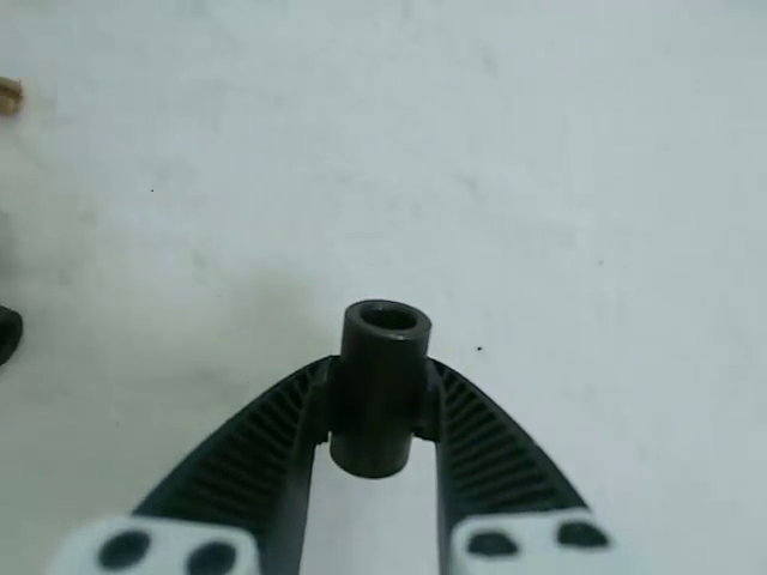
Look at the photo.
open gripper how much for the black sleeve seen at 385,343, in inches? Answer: 0.8 inches
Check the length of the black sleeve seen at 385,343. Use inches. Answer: 1.6 inches
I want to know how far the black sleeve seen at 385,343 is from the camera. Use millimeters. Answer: 113 millimeters
